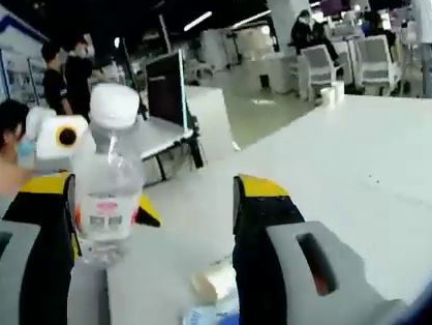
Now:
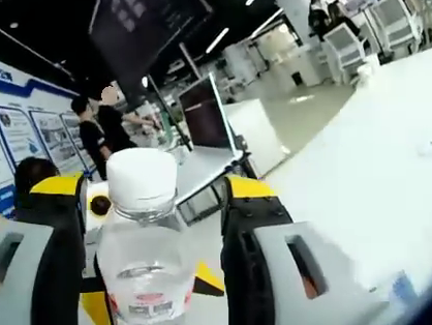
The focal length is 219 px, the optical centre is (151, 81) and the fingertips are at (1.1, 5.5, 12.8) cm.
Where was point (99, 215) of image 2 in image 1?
[69, 144]
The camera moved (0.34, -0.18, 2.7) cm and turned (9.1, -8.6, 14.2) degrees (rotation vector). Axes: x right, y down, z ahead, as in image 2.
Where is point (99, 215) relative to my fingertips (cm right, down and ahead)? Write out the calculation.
In image 1: (69, 144)
Lens distortion: too large to triangulate
Depth by eye ≈ 17.8 cm
Right of the camera ≈ -5.0 cm
Down from the camera ≈ 12.9 cm
Offset = (right, down, depth) − fingertips = (-5.0, 12.9, 17.8) − (1.1, 5.5, 12.8) = (-6.1, 7.4, 5.0) cm
Is that point where the fingertips would close? no
